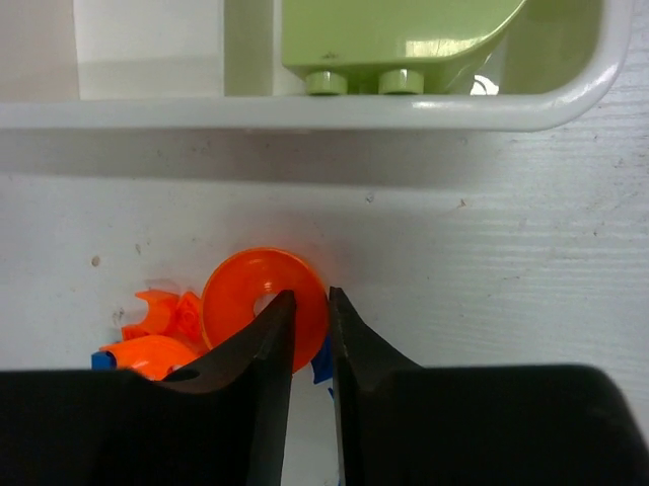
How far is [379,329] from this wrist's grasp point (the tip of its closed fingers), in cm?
3.0

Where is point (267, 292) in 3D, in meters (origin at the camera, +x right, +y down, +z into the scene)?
(-0.023, 0.018, 0.158)

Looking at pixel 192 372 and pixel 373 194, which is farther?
pixel 373 194

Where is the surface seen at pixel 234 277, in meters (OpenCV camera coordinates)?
(-0.036, 0.012, 0.156)

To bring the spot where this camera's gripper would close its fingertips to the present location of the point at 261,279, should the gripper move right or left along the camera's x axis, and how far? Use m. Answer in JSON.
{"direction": "left", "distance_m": 0.020}

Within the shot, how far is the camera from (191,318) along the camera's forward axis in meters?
0.169

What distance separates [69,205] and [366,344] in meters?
0.161

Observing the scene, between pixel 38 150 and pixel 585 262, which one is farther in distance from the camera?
pixel 38 150

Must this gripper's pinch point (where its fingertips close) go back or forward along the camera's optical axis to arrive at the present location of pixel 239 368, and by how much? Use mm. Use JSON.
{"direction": "back", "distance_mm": 71}

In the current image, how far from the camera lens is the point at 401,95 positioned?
0.082 metres

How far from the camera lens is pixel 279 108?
0.087 metres

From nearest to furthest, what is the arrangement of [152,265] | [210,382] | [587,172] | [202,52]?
[210,382], [587,172], [202,52], [152,265]

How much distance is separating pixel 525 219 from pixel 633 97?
0.048 m

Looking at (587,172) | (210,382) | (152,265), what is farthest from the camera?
(152,265)

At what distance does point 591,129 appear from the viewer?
5.03 inches

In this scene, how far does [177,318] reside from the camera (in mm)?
169

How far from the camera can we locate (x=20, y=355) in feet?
0.667

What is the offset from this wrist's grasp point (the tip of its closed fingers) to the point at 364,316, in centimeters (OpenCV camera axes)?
(2.0, 0.8, 0.7)

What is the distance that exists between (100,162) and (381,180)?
0.123 meters

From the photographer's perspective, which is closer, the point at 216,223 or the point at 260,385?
the point at 260,385

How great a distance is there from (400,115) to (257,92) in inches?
2.72

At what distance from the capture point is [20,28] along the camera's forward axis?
14.0 cm

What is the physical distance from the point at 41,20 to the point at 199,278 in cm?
11.3

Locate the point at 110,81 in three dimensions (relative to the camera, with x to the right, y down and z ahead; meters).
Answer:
(-0.088, -0.067, 0.162)

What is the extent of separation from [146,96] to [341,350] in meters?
0.133

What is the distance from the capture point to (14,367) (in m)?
0.205

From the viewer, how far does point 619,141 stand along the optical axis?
126 mm
